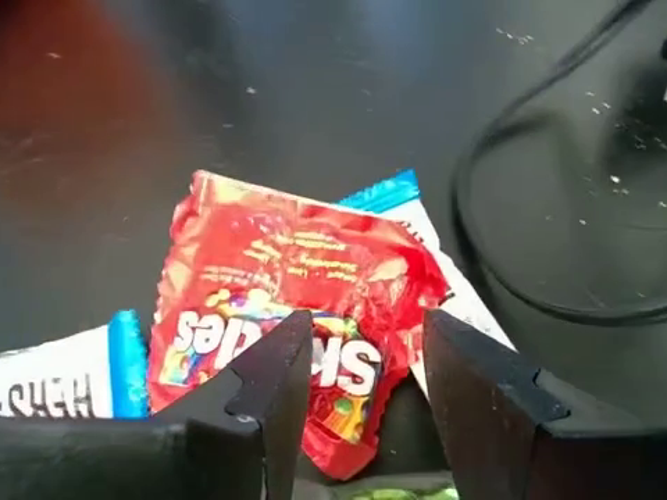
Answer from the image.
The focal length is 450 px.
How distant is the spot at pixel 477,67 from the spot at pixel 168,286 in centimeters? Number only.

14.3

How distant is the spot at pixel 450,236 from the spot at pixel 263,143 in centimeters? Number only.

7.9

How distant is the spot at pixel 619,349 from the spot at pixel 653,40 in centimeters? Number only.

12.6

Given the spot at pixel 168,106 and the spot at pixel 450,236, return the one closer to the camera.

spot at pixel 450,236

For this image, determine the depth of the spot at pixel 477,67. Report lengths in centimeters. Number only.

18.1

